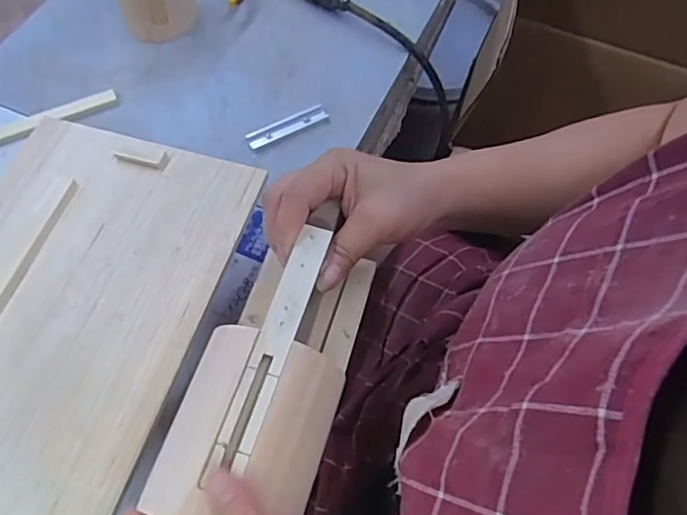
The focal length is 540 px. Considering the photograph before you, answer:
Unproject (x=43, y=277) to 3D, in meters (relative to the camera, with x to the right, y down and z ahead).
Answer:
(-0.221, 0.014, 0.380)

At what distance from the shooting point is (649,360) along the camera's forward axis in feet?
0.553

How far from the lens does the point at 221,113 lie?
20.36 inches

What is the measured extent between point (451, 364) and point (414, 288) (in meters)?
0.248

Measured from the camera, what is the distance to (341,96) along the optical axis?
0.533m

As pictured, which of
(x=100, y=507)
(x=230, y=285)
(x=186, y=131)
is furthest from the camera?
(x=186, y=131)

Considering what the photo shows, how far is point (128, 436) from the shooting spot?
1.089 feet

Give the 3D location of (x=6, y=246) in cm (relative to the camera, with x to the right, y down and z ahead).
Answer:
(-25.5, -0.9, 38.9)

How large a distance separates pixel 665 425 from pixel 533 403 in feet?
0.131

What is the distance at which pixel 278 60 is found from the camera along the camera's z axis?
55.7cm

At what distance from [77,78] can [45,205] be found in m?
0.188

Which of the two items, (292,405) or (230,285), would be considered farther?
(230,285)

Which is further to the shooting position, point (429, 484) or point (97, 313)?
point (97, 313)

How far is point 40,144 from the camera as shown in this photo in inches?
17.79

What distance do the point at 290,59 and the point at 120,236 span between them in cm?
26.3

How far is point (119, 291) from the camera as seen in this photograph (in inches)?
14.96

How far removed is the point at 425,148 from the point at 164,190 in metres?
0.649

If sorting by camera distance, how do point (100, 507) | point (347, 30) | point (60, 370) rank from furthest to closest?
point (347, 30), point (60, 370), point (100, 507)

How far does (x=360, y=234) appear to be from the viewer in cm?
30.7

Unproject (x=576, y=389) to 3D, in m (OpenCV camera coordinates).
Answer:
(0.076, 0.044, 0.184)

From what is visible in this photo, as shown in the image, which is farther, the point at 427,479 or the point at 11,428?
the point at 11,428

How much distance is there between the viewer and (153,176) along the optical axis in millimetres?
436

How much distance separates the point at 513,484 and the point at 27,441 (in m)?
0.295
